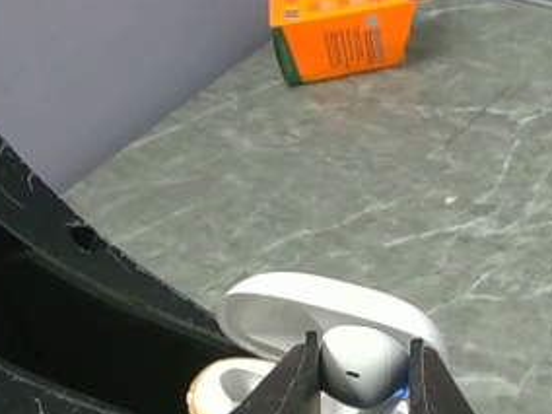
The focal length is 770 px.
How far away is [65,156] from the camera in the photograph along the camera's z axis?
79.1 cm

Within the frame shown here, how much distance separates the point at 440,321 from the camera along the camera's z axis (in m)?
0.525

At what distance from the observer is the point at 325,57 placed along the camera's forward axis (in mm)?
764

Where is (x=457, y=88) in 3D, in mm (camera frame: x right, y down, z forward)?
(172, -112, 718)

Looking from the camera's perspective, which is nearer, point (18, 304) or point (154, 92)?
point (18, 304)

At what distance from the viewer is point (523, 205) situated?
0.586 metres

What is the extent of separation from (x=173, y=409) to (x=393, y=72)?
0.612 meters

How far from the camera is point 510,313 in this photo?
0.512 meters

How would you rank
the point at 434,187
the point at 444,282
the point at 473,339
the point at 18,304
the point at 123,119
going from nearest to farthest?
the point at 18,304 < the point at 473,339 < the point at 444,282 < the point at 434,187 < the point at 123,119

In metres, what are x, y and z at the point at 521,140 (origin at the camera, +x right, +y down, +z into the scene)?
(0.210, -0.057, 0.640)

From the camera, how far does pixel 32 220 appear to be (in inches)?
7.51

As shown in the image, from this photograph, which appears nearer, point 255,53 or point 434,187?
point 434,187

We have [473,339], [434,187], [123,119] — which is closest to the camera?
[473,339]

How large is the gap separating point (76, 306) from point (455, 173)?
1.602 ft

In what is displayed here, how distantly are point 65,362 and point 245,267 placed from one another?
417 millimetres

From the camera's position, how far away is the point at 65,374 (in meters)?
0.205

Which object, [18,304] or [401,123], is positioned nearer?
[18,304]

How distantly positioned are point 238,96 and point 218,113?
3.1 centimetres

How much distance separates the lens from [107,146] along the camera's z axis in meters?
0.821

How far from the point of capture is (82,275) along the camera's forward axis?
0.613 ft

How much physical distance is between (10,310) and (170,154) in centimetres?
56.7

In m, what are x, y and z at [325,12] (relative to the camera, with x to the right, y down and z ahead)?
(0.049, -0.183, 0.739)

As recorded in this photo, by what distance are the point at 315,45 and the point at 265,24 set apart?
0.568 ft
